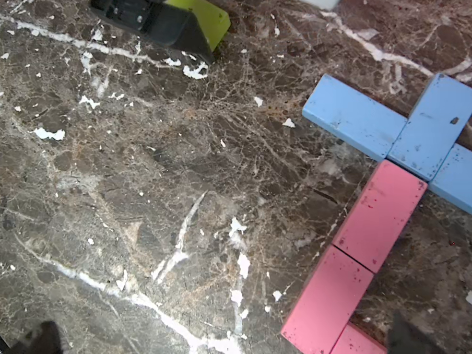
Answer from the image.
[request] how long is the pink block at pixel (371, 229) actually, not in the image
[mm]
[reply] 60 millimetres
